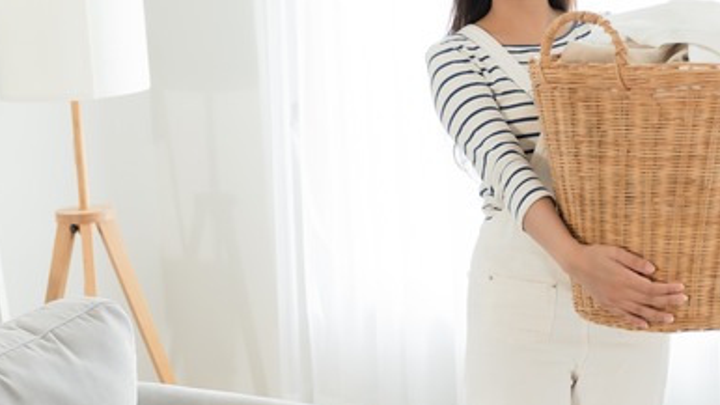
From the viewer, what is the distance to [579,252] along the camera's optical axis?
2163 millimetres

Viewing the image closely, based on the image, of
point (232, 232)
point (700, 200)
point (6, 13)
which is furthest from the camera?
point (232, 232)

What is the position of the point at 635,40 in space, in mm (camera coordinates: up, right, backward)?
(226, 382, -2122)

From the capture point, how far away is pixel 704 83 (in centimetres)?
202

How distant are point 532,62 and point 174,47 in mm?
2437

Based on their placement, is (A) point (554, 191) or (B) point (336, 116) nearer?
(A) point (554, 191)

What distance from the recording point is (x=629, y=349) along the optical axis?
7.82 feet

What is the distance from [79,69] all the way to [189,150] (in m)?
0.96

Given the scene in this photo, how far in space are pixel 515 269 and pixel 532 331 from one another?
0.33 feet

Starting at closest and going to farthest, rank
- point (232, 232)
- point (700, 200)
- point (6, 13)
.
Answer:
point (700, 200) < point (6, 13) < point (232, 232)

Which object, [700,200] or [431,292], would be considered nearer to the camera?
[700,200]

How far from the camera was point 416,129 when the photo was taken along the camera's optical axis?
3925 mm

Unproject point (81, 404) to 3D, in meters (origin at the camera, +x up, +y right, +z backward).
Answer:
(-0.31, -0.43, -2.27)

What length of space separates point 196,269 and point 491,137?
2.35m

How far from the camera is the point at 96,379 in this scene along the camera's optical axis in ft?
7.61

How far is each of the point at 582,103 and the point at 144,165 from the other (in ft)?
8.64

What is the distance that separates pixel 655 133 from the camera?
2053mm

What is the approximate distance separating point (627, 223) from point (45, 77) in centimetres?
184

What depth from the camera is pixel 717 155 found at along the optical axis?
2057mm

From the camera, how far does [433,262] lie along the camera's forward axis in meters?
3.94

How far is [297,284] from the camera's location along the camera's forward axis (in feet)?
13.8

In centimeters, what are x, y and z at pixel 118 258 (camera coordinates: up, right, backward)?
(-14, -63, -385)

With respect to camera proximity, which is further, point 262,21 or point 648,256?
point 262,21
